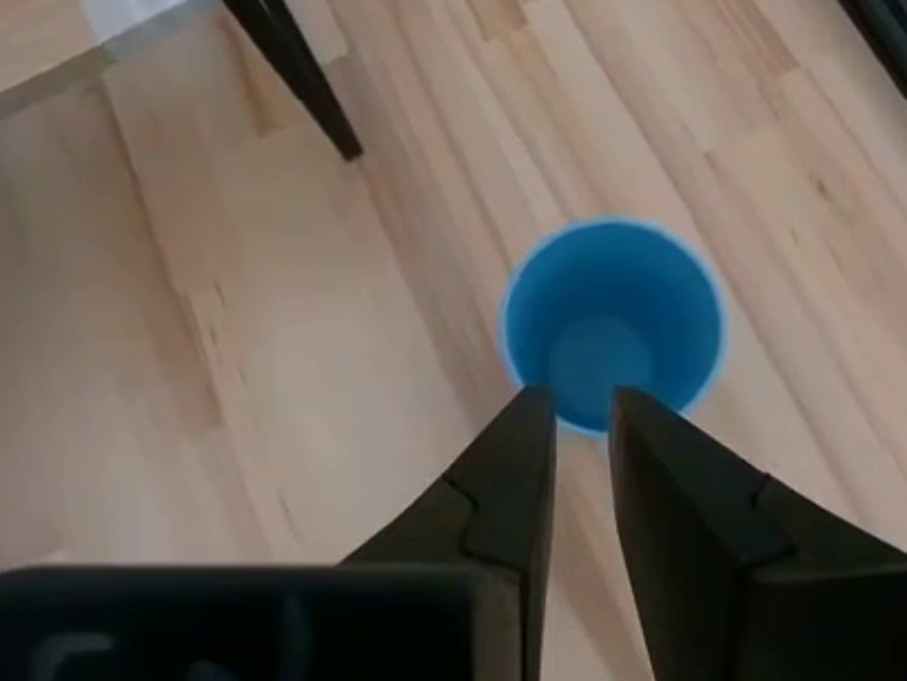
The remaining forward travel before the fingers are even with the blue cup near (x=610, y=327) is 231 mm.
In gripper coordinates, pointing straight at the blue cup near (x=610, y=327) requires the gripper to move down.
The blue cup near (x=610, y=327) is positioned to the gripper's right.
